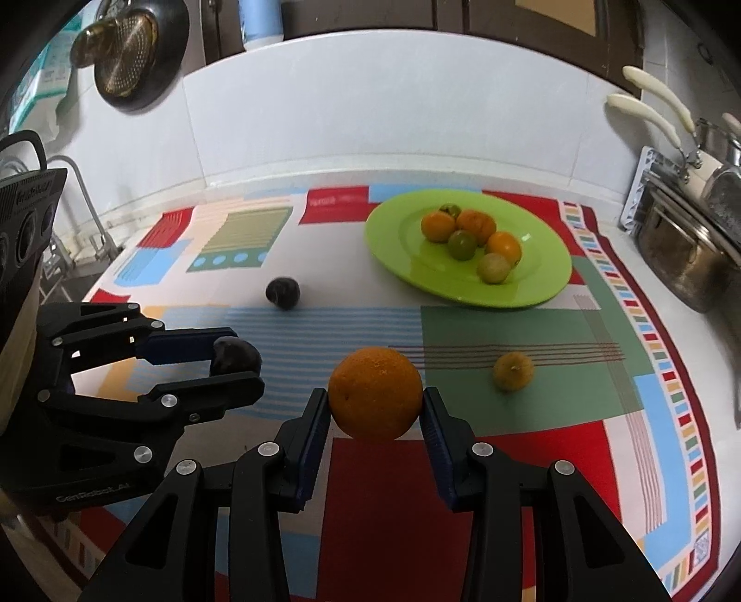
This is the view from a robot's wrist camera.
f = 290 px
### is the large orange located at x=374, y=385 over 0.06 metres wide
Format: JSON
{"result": false}

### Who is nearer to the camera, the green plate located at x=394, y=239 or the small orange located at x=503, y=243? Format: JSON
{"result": "small orange"}

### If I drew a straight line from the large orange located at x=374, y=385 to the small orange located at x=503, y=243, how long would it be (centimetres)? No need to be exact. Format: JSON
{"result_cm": 21}

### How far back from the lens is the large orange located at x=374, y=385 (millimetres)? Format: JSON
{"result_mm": 99}

